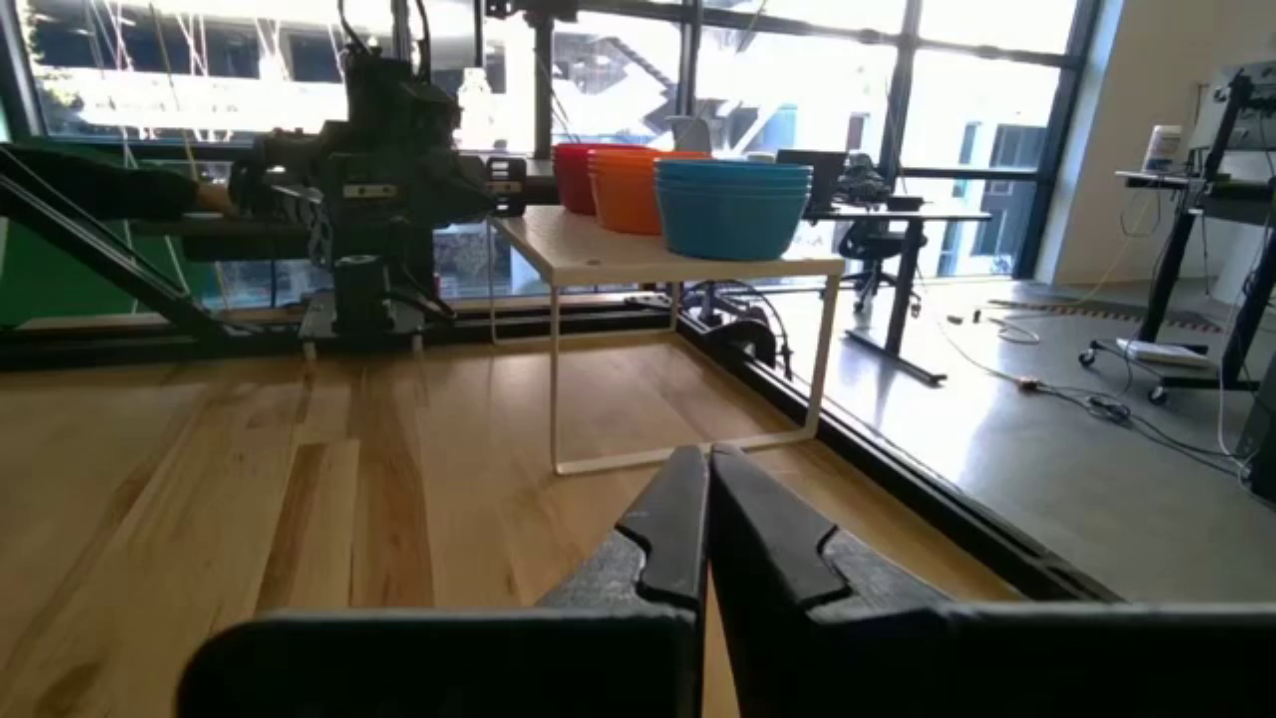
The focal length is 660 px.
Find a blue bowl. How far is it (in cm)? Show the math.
Pixel: (720, 226)
Opposite edges: (661, 223), (795, 227)
Apparent size = √((795 - 661)² + (227 - 223)²) = 134 px
True size ≈ 9.9 cm
Distance = focal length · true size / apparent size = 660 · 9.9 / 134 = 48.8 cm
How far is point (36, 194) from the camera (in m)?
0.586
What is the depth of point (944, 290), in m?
4.405
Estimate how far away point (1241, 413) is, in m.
2.641
